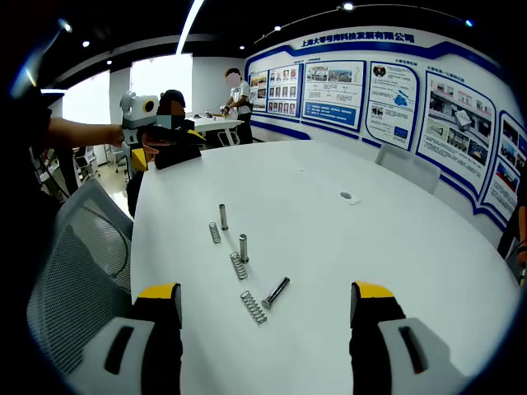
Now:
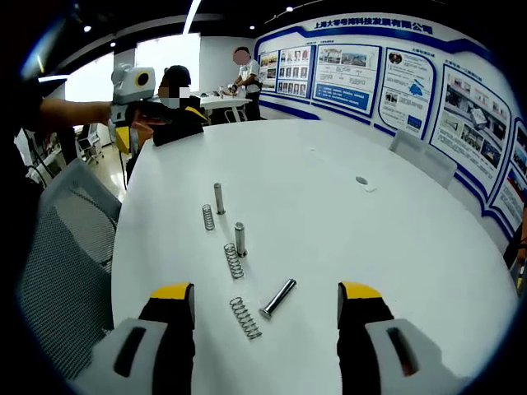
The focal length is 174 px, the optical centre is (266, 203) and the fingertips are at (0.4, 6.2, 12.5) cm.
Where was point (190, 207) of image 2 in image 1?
[196, 225]
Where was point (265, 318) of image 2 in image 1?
[266, 308]
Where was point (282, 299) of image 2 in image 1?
[278, 293]
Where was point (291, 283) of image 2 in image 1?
[285, 280]
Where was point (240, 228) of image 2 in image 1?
[243, 238]
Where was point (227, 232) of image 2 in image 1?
[232, 244]
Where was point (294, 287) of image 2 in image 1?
[288, 284]
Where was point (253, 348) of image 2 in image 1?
[260, 331]
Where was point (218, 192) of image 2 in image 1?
[223, 212]
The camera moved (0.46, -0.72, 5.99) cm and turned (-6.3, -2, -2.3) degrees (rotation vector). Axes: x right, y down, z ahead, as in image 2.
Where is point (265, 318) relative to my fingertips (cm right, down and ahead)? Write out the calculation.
Match in image 1: (266, 308)
Lens distortion: large, but it has little effect on this depth
With the camera's turn undone = (266, 308) rotated by (6.3, 2, 2.3) degrees = (268, 283)
Disparity in y = 283 - 318 = -35 px
Pixels from centre = 283 - 203 = 80 px
Depth = (focal length × move down - pixels from centre × move ahead) / disparity = (174 × (-0.72) - 80 × 5.99) / (-35) = (-125.28 - 479.2) / (-35) = -604.48 / (-35) = 17.3 cm
Right of the camera ≈ -0.1 cm
Down from the camera ≈ 13.5 cm
Offset = (right, down, depth) - fingertips = (-0.1, 13.5, 17.3) - (0.4, 6.2, 12.5) = (-0.5, 7.3, 4.8) cm
Between the fingers? no
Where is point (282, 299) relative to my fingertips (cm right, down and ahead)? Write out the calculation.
Match in image 1: (278, 293)
Lens distortion: large, but it has little effect on this depth
With the camera's turn undone = (278, 293) rotated by (6.3, 2, 2.3) degrees = (280, 271)
Disparity in y = 271 - 299 = -28 px
Pixels from centre = 271 - 203 = 68 px
Depth = (focal length × move down - pixels from centre × move ahead) / disparity = (174 × (-0.72) - 68 × 5.99) / (-28) = (-125.28 - 407.32) / (-28) = -532.6 / (-28) = 19.0 cm
Right of the camera ≈ 1.9 cm
Down from the camera ≈ 11.9 cm
Offset = (right, down, depth) - fingertips = (1.9, 11.9, 19.0) - (0.4, 6.2, 12.5) = (1.5, 5.7, 6.5) cm
Between the fingers? no
